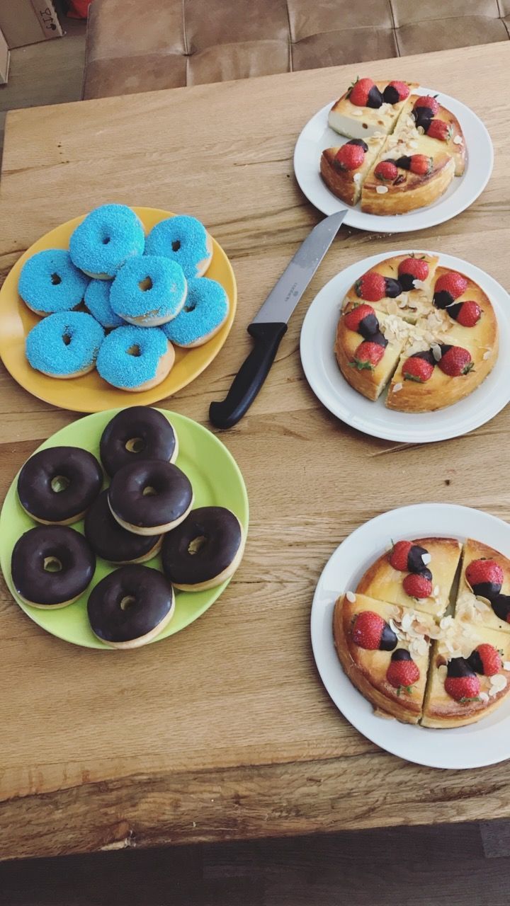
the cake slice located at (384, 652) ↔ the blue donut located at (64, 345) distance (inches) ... 19
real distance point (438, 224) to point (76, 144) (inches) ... 20
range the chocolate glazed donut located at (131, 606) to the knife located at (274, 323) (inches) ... 15
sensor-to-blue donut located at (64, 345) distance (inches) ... 43
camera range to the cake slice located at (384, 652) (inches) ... 36
